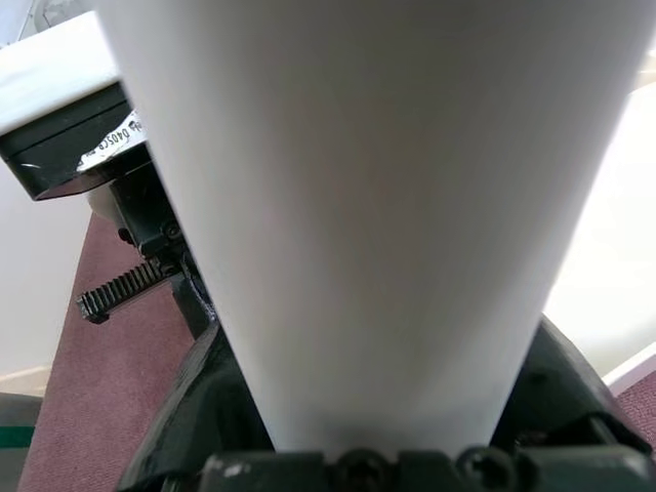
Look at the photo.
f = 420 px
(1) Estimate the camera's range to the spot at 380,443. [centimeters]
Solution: 7.0
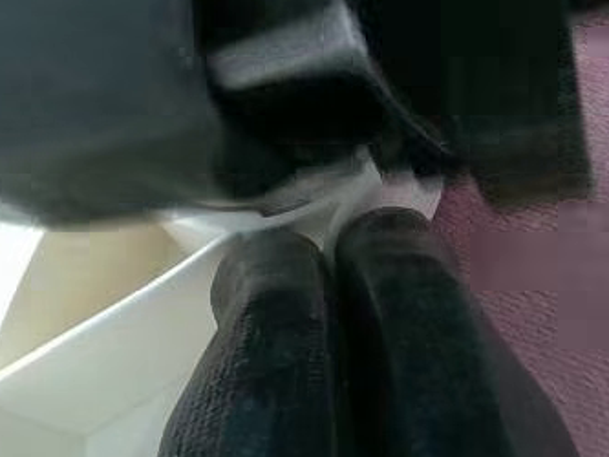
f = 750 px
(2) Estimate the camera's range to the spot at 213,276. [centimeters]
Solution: 10.2
